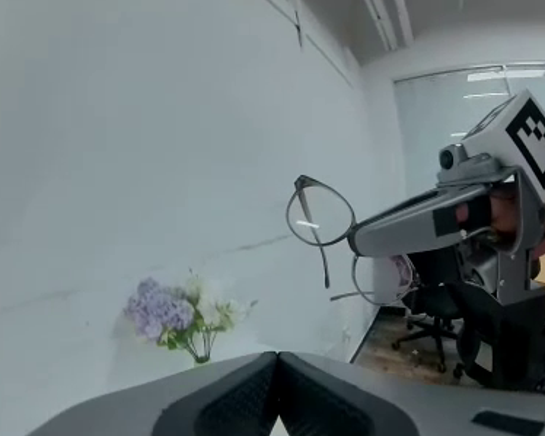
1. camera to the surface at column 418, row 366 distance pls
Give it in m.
1.29 metres
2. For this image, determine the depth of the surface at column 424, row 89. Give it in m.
1.52 metres
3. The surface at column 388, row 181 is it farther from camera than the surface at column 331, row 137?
yes
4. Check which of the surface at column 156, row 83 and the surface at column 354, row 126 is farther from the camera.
the surface at column 354, row 126
